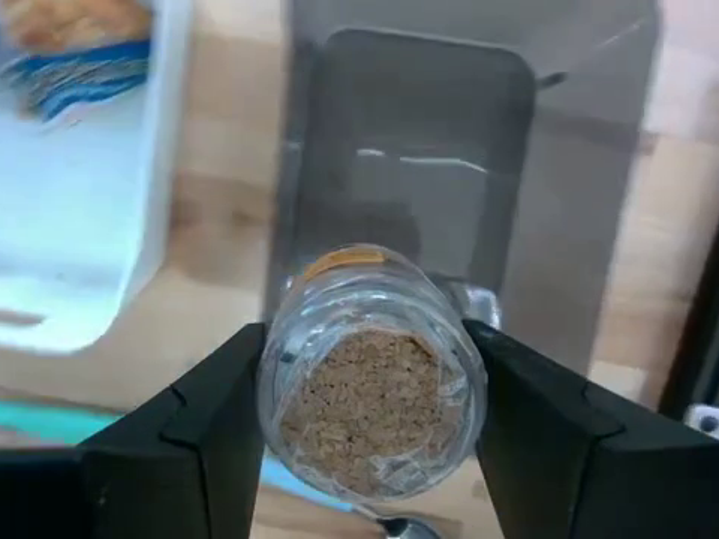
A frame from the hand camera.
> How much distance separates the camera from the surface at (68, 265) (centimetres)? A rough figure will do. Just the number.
26
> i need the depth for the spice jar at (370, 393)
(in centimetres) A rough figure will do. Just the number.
8
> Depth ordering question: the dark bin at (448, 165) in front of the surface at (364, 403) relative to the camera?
No
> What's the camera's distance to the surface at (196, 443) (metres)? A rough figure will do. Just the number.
0.06
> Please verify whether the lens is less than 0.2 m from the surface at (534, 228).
No
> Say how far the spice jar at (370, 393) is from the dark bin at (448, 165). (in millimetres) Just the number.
209
